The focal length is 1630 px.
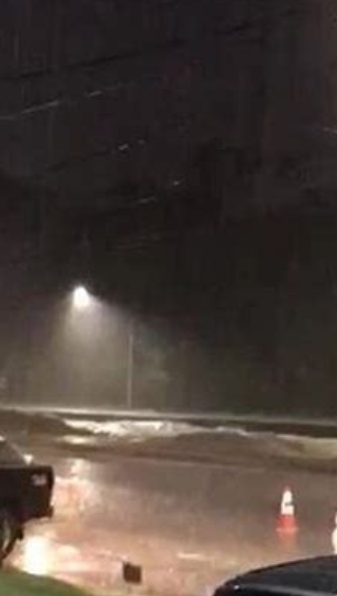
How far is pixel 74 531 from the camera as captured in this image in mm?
22033

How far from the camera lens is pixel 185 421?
190 ft

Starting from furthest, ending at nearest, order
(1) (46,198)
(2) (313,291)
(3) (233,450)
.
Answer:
(1) (46,198) > (2) (313,291) > (3) (233,450)

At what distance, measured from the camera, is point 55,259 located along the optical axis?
7092cm

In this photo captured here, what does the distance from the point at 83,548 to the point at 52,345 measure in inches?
1954

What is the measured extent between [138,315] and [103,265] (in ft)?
11.7

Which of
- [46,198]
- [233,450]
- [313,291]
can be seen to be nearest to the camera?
[233,450]

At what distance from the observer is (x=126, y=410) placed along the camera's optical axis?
6460cm

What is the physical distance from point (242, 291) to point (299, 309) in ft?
10.3

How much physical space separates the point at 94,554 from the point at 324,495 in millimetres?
9467

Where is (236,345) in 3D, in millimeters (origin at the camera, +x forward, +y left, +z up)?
(61003, -2551, -1783)

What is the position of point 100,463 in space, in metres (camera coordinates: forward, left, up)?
(36.57, 1.54, -3.73)

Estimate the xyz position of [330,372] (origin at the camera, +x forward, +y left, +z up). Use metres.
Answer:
(57.85, -5.77, -2.66)

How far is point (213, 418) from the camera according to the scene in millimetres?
59815

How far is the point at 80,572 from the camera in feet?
57.5

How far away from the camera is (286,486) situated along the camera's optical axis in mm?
30053

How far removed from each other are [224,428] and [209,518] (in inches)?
1128

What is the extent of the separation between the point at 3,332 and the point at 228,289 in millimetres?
13986

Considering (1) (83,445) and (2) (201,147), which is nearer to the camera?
(1) (83,445)

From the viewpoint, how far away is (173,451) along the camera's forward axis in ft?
137

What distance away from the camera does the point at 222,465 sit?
3669cm

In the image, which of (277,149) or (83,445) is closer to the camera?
(83,445)
